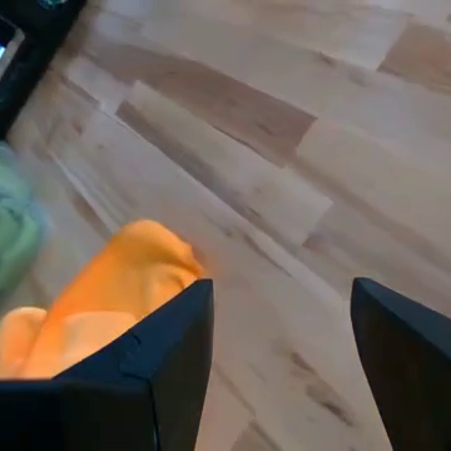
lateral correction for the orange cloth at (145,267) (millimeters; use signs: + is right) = -94
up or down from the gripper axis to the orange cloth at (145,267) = down
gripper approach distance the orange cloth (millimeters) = 198
